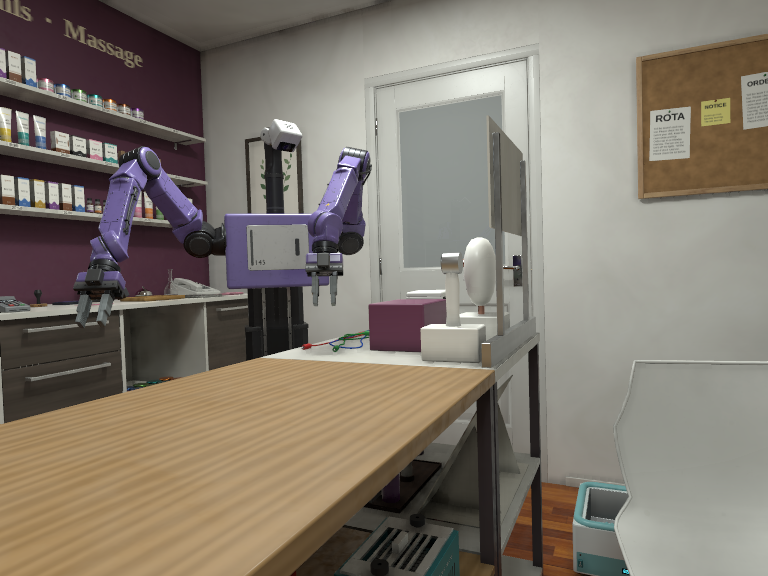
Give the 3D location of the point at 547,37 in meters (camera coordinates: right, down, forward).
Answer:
(0.747, -1.145, 2.371)

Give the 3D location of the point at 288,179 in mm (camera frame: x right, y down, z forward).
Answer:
(-547, -622, 2974)

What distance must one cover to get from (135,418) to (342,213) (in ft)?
2.716

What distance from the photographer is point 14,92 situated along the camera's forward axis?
84.94 inches

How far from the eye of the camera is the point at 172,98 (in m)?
3.016

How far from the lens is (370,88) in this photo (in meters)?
2.751

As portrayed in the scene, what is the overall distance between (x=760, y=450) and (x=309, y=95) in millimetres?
2600

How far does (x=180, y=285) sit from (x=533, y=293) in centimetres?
190.8

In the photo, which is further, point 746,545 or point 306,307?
point 306,307

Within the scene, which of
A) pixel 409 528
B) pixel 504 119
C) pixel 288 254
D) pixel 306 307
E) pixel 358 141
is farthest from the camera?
pixel 306 307

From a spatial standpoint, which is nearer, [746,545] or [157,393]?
[157,393]

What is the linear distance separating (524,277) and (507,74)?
4.663 ft

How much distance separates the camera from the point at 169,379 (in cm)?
245.0

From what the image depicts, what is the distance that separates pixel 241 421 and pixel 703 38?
238.3 cm

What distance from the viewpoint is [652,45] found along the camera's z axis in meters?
2.198

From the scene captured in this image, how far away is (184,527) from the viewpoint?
0.418 meters

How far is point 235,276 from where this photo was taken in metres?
1.673

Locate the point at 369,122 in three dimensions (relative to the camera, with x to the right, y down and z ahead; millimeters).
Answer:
(-77, -881, 2761)

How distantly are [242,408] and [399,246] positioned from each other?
201.3 cm

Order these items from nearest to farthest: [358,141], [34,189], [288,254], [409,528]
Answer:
[409,528]
[288,254]
[34,189]
[358,141]

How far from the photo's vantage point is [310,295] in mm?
2959

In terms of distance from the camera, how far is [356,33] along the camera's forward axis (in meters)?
2.771

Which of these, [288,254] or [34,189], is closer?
[288,254]
